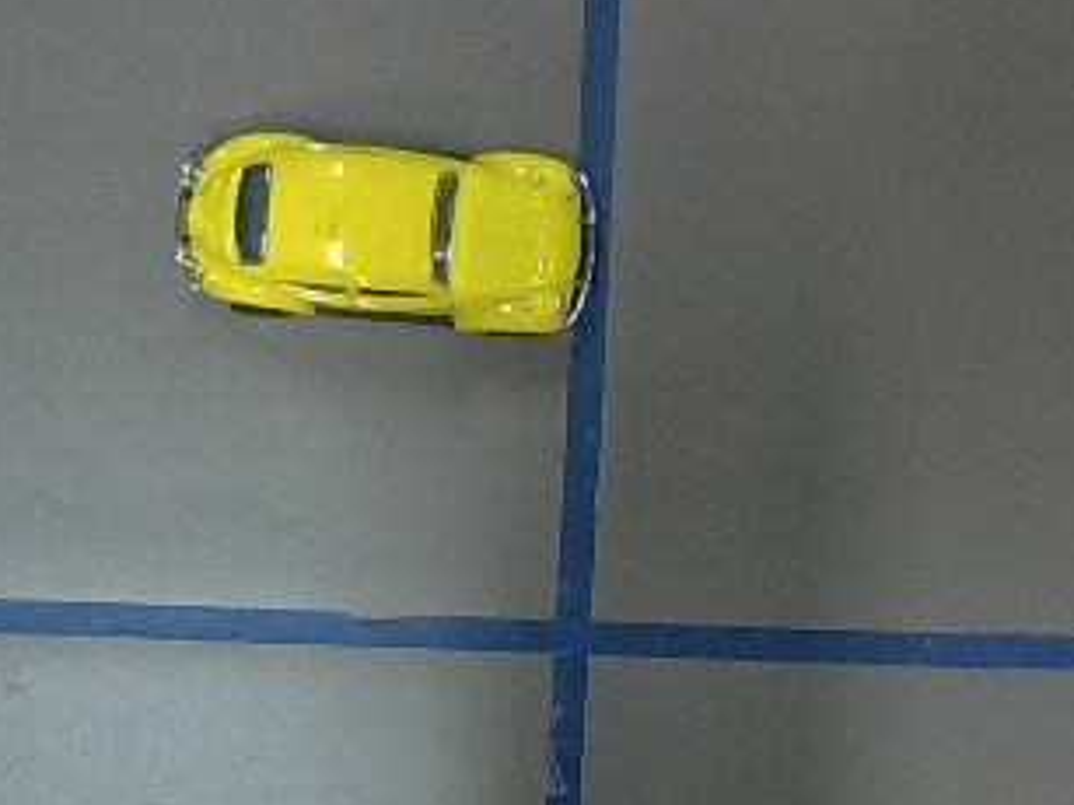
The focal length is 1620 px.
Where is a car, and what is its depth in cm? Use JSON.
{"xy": [299, 222], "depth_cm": 41.8}
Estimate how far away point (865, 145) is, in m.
0.45
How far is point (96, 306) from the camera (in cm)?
45.2
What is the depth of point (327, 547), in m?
0.46
